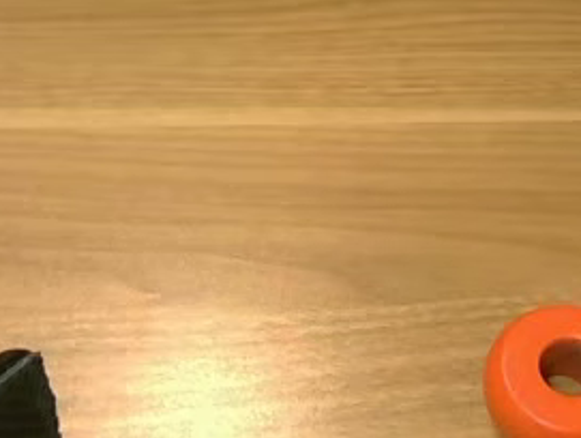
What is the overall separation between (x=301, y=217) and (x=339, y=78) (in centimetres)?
7.2

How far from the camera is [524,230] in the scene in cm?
26.7

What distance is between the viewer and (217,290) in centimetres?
26.7

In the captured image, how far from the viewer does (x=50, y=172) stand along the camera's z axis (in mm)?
308

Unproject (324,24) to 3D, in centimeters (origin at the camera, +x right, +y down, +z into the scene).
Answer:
(1.4, -8.1, 34.9)

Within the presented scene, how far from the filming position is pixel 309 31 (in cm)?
34.8

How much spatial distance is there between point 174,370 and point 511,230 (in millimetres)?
110

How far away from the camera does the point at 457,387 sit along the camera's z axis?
9.25 inches

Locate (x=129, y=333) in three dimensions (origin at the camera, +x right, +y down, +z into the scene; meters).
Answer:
(-0.045, 0.032, 0.260)

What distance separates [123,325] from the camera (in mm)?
263

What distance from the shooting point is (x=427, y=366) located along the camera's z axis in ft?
0.79

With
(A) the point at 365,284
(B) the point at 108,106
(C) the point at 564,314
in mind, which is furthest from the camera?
(B) the point at 108,106

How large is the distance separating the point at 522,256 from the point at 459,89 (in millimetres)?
82

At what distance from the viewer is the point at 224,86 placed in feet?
1.08

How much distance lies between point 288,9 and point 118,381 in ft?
0.58

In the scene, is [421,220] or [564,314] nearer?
[564,314]

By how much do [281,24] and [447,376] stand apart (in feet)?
0.58

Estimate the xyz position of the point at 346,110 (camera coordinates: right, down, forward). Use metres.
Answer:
(0.021, -0.041, 0.314)

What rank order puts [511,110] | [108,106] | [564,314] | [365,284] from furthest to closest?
[108,106] → [511,110] → [365,284] → [564,314]

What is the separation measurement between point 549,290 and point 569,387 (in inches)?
1.47

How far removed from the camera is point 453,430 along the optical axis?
22.7 centimetres

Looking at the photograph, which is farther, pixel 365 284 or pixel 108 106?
pixel 108 106

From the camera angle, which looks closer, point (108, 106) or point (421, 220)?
point (421, 220)
